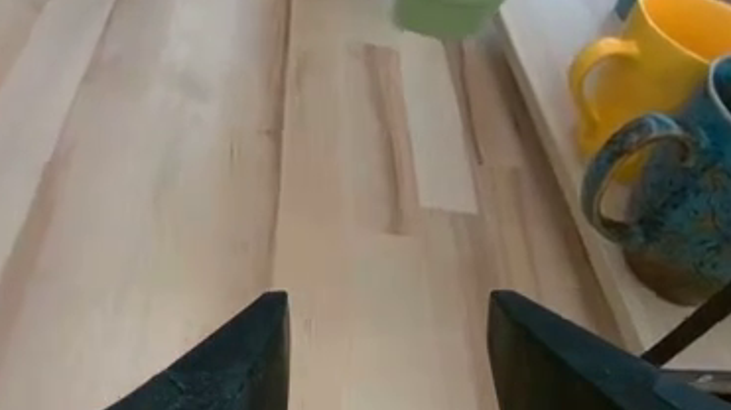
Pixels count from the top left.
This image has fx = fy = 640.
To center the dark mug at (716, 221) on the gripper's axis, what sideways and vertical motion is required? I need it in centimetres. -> right 16.6 centimetres, down 5.5 centimetres
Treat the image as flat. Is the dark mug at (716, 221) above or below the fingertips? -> above
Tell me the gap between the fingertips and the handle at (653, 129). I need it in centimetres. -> 22.2 centimetres
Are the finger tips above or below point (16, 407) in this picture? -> above
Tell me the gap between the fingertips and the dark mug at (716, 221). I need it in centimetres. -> 24.9 centimetres
